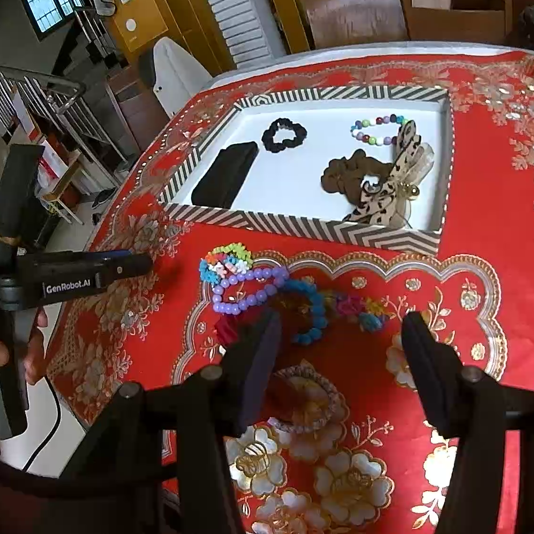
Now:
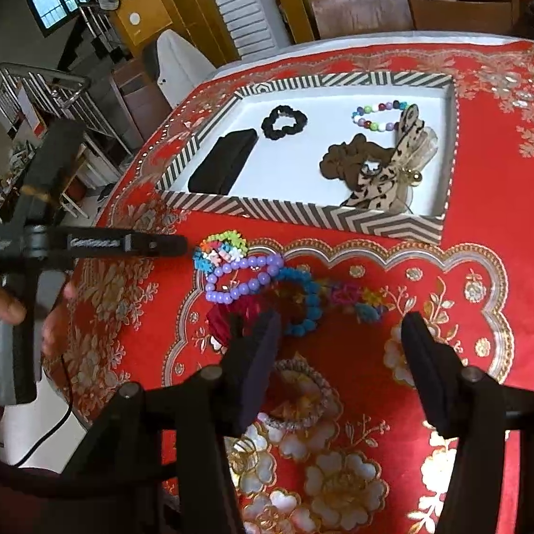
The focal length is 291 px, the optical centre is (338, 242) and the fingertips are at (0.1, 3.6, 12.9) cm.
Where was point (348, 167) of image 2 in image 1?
[349, 181]
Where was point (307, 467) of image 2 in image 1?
[316, 468]
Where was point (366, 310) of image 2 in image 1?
[369, 319]
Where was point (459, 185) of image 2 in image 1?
[455, 198]
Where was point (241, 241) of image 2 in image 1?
[246, 253]
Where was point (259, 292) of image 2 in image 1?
[266, 303]
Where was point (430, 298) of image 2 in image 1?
[429, 307]
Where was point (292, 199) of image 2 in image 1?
[297, 214]
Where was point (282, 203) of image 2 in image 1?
[287, 217]
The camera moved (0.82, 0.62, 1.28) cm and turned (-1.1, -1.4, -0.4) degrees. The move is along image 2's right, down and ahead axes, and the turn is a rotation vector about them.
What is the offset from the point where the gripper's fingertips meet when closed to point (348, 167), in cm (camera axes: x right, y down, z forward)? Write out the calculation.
In image 1: (349, 181)
Lens distortion: small
Corrected for the turn = (349, 181) rotated by (1.1, 1.4, 0.4) degrees = (357, 175)
Disparity in x = 357 − 348 = 9 px, too small to triangulate
Depth ≈ 26.3 cm
Right of the camera ≈ 1.0 cm
Down from the camera ≈ -7.0 cm
Offset = (right, down, depth) − fingertips = (1.0, -7.0, 26.3) − (0.1, 3.6, 12.9) = (0.9, -10.6, 13.4) cm
Between the fingers? no
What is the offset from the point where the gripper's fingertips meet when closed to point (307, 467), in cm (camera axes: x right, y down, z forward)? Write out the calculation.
In image 1: (316, 468)
Lens distortion: too large to triangulate
Depth ≈ 15.3 cm
Right of the camera ≈ -2.1 cm
Down from the camera ≈ 15.3 cm
Offset = (right, down, depth) − fingertips = (-2.1, 15.3, 15.3) − (0.1, 3.6, 12.9) = (-2.2, 11.7, 2.4) cm
Between the fingers? no
